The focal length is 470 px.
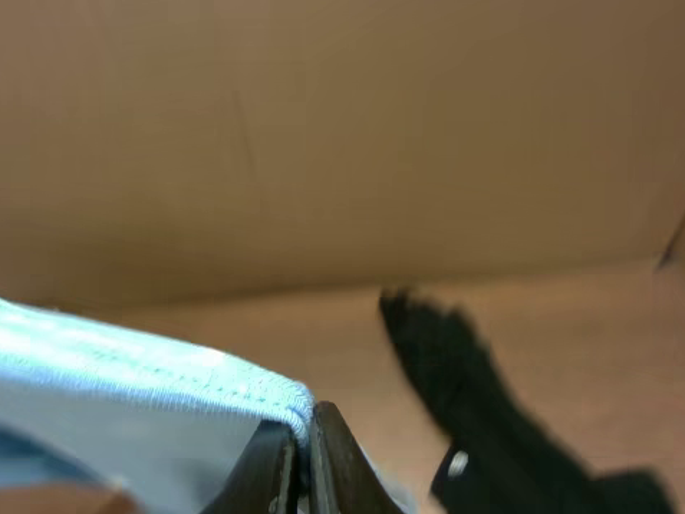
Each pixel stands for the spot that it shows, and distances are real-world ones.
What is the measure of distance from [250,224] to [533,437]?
0.507m

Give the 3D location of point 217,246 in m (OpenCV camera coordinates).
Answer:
(-0.211, -0.018, 0.770)

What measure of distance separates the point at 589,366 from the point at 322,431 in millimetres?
762

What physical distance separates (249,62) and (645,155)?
22.88 inches

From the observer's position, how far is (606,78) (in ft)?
2.050

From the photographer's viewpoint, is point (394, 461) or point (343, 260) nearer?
point (394, 461)

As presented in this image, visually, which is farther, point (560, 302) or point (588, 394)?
point (560, 302)

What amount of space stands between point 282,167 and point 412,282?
332 millimetres

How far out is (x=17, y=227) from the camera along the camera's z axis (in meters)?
0.711

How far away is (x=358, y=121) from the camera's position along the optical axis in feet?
2.093

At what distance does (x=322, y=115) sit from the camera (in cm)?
62.8

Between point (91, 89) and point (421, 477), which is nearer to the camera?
point (91, 89)

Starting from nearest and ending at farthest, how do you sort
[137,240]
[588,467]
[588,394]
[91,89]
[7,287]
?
[91,89] < [588,467] < [588,394] < [137,240] < [7,287]

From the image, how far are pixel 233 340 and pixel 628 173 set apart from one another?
0.685 metres

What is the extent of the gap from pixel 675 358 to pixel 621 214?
0.753 ft

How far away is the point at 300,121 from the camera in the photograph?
63.0 centimetres

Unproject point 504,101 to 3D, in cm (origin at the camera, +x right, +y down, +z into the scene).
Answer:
(21.4, -20.7, 63.7)

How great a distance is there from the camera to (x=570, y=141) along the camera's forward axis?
68.7 cm

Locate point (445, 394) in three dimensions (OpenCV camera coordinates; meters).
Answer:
(0.148, 0.198, 0.690)

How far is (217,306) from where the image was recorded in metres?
0.866

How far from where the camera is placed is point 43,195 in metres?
0.675

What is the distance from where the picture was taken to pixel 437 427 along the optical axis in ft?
2.226

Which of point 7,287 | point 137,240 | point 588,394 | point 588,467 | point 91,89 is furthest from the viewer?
point 7,287
